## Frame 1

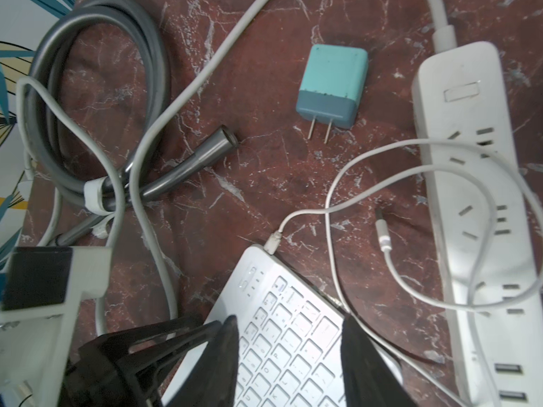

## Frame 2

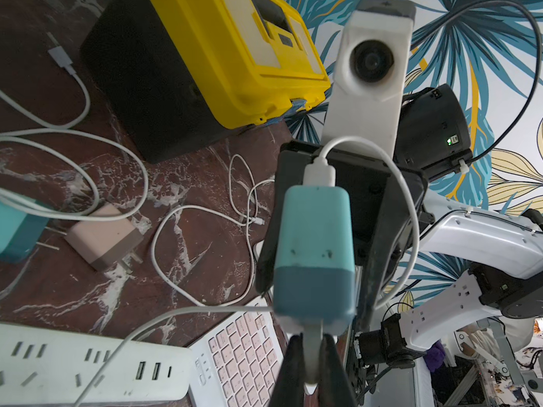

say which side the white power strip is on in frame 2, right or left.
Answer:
left
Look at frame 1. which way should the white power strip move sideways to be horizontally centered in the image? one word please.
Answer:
left
